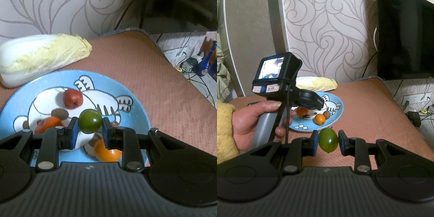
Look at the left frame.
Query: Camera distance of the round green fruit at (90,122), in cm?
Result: 13.8
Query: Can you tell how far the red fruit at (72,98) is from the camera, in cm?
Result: 21.0
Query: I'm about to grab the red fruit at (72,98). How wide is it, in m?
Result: 0.030
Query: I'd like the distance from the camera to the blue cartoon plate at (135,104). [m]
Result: 0.209
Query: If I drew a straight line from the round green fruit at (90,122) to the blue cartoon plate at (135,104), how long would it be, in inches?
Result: 3.8
